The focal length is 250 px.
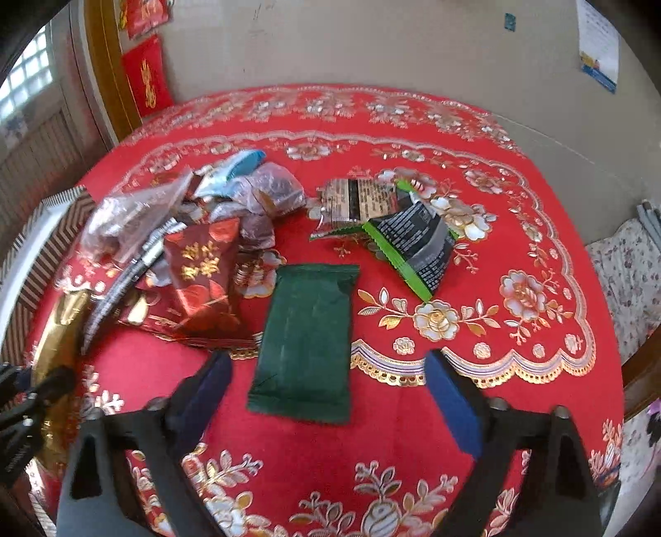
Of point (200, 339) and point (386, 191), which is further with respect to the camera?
point (386, 191)

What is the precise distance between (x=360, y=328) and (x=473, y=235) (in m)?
0.126

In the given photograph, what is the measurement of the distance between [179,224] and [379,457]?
18.9 centimetres

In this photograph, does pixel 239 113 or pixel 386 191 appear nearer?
pixel 386 191

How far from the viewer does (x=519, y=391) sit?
0.113m

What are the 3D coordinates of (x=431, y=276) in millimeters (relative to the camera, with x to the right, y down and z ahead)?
(64, -1, 148)

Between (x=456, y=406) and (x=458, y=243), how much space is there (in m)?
0.139

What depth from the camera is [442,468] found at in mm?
95

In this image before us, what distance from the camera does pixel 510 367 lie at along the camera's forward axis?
0.402 ft

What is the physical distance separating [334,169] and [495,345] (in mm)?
207

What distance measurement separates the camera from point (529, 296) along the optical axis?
0.490 feet

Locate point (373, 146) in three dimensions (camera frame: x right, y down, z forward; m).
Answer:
(0.053, -0.153, 0.263)

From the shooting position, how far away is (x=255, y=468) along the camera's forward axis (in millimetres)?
99

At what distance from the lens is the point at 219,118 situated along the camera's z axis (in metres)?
0.349

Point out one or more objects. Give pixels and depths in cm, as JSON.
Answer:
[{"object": "green pack", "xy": [306, 343], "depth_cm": 13.0}]

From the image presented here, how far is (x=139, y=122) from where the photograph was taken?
1.732 feet

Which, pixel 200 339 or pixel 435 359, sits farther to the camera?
pixel 200 339

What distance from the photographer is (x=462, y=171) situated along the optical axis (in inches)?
9.38
